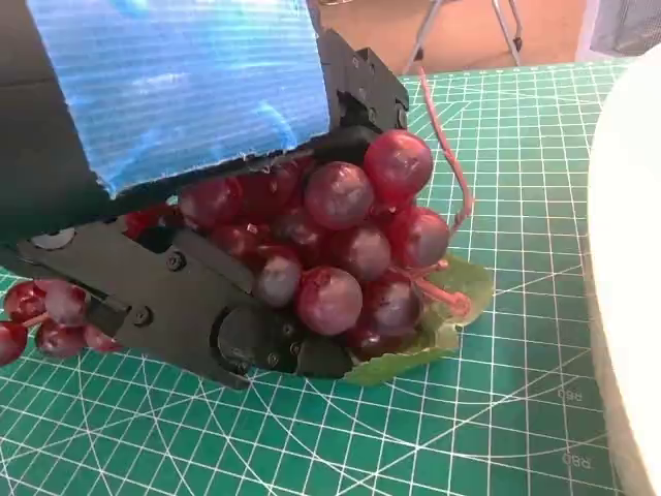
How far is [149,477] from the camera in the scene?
12.3 cm

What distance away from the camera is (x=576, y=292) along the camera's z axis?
13.5 centimetres

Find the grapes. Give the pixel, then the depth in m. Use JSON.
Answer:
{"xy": [346, 242], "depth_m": 0.109}

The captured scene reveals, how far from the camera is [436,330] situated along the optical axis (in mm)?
124

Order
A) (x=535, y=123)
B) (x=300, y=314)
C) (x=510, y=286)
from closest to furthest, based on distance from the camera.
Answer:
(x=300, y=314) → (x=510, y=286) → (x=535, y=123)

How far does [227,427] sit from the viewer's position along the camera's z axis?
0.13m

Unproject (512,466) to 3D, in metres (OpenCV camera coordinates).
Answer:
(0.048, 0.056, 0.104)

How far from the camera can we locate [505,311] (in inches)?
5.34

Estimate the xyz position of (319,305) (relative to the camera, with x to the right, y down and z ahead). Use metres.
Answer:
(-0.002, 0.014, 0.101)

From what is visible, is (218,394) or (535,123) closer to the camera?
(218,394)

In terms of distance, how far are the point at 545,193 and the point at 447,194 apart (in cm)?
4.0

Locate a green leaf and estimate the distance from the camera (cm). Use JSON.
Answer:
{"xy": [439, 310], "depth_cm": 12.7}

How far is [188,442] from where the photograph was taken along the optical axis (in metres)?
0.13

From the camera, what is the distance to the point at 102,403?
146 mm

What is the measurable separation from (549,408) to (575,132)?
0.14 metres

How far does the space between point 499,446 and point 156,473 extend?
4.00 inches

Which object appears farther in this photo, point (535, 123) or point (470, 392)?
point (535, 123)

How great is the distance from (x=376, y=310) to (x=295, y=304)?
0.02 meters

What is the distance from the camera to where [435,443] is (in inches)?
4.41
